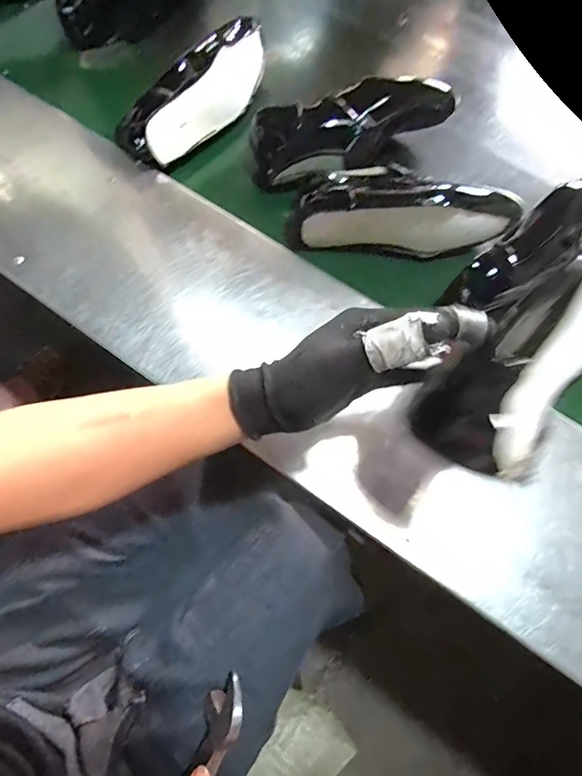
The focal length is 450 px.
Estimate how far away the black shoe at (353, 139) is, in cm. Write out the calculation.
Edge pixels: (253, 155), (455, 96)
True span across the line of sight ≈ 28.2 cm
Span in pixels = √((455 − 253)² + (155 − 96)²) = 210 px
Depth = focal length × true span / span in pixels = 450 × 28.2 / 210 = 60.4 cm
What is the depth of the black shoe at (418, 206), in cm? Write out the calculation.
Edge pixels: (295, 202), (520, 220)
True span across the line of sight ≈ 27.7 cm
Span in pixels = √((520 − 295)² + (220 − 202)²) = 226 px
Depth = focal length × true span / span in pixels = 450 × 27.7 / 226 = 55.2 cm
